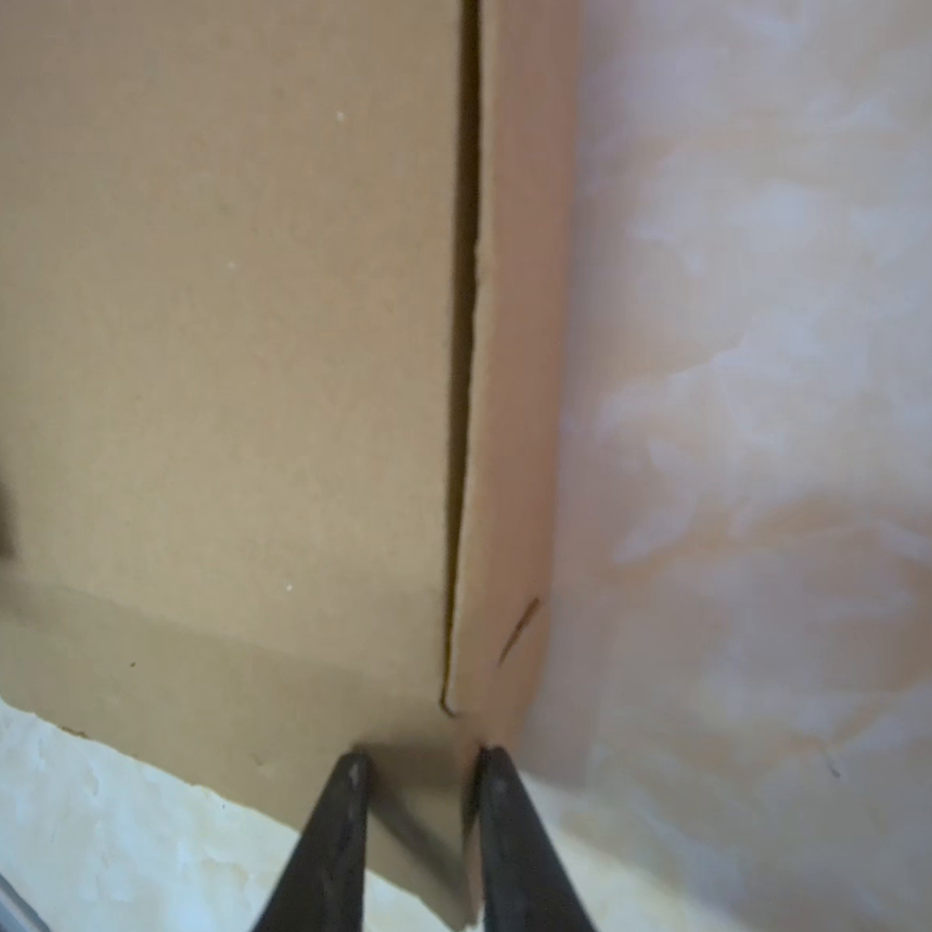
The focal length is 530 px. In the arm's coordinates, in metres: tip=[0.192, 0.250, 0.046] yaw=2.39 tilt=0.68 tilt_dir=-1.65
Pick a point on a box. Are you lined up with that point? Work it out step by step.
Box: at (230, 212)
Spot straight below the gripper: (412, 781)
Error right in the picture ≈ -0.020 m
Error up in the picture ≈ 0.091 m
Picture right, in the arm's axes = (cos(yaw), sin(yaw)) = (cos(2.39), sin(2.39)) = (-0.731, 0.683)
Picture up, in the arm's axes = (-sin(yaw), cos(yaw)) = (-0.683, -0.731)
Move = error right × picture right + error up × picture up = -0.020 × (-0.731, 0.683) + 0.091 × (-0.683, -0.731) = (-0.048, -0.080) m
New position = tip + move = (0.192, 0.250) + (-0.048, -0.080) = (0.144, 0.170) m
Distance to move = √((-0.048)² + (-0.080)²) = 0.093 m
Lined up (within 0.02 m)? 0.093 ≥ 0.02, so no
